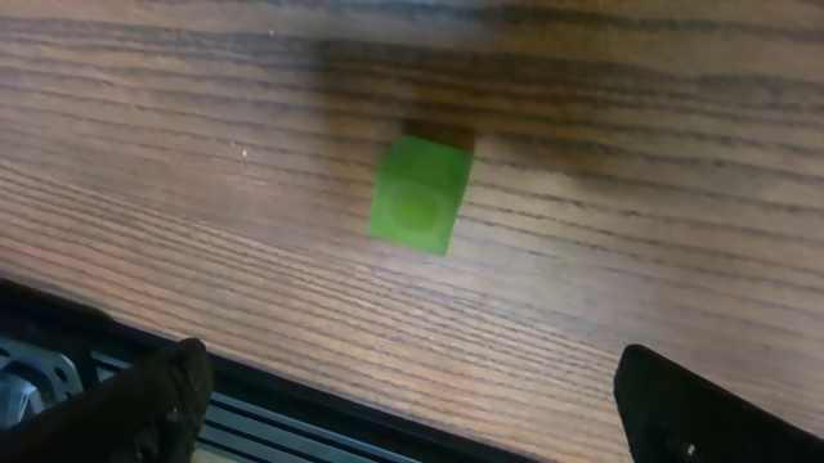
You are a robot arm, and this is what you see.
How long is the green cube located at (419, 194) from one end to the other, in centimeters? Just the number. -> 3.5
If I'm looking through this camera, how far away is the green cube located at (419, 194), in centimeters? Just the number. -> 12.2
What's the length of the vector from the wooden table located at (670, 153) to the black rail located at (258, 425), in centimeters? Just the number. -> 23.0
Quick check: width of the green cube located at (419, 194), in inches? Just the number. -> 1.0
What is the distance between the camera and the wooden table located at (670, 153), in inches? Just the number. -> 5.0
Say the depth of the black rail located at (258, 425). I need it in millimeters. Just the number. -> 229
